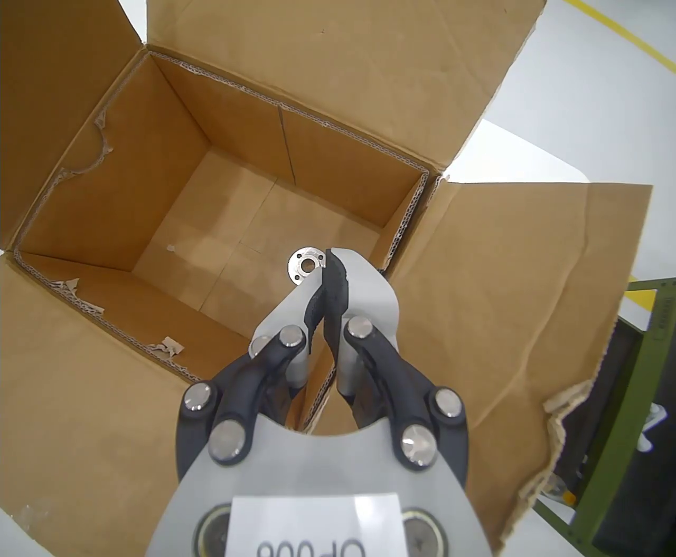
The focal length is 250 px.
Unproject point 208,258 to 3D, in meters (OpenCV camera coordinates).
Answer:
(-0.165, -0.018, 0.358)

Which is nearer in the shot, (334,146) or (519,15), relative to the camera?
(519,15)

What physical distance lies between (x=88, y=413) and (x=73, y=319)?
2.88 inches

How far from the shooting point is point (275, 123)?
245 millimetres

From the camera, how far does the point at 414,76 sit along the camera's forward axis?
170 millimetres

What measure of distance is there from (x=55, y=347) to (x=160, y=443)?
0.353 ft

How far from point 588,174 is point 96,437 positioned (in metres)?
0.70

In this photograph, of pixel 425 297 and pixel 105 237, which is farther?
pixel 105 237

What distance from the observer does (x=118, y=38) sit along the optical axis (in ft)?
0.67

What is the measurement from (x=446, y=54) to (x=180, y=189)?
1.182 feet

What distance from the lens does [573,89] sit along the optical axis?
45.2cm

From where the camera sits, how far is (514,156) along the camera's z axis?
1.228ft

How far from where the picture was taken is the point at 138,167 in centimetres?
29.2

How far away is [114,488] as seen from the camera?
0.15m

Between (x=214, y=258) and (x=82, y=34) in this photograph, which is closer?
(x=82, y=34)

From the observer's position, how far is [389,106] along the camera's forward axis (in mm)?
180

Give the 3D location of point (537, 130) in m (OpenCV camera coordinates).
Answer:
(0.378, -0.251, 0.413)
